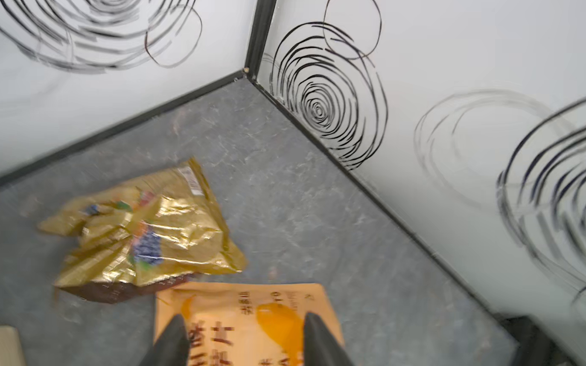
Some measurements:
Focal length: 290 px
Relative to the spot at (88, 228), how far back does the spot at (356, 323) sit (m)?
0.146

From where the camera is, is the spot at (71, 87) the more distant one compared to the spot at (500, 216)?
No

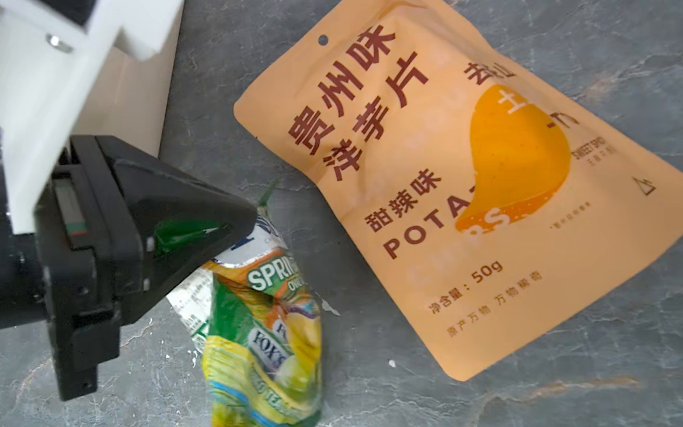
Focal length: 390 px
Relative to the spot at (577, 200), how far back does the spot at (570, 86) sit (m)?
0.067

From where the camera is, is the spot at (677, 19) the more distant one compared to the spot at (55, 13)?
Yes

